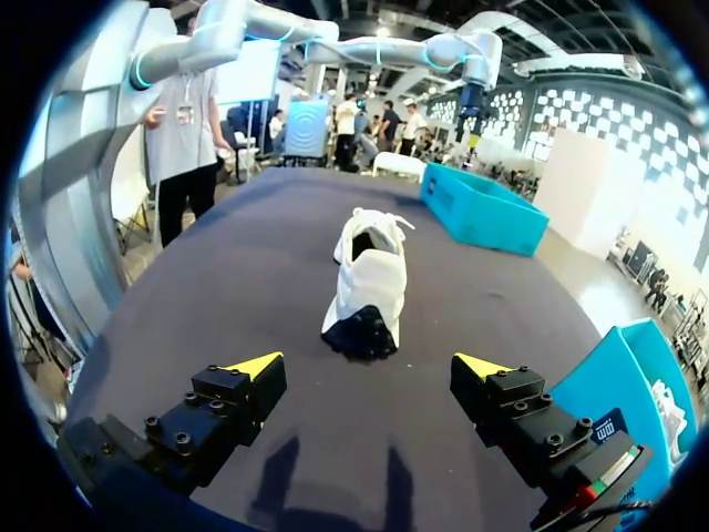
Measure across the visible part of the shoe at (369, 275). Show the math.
Actual size ≈ 18.6 cm
Opposite edges: (356, 359), (380, 212)
Size in pixels = sqrt((380 - 356)^2 + (359 - 212)^2) = 149 px
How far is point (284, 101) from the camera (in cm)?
403.7
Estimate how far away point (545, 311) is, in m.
0.38
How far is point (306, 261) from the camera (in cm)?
38.4
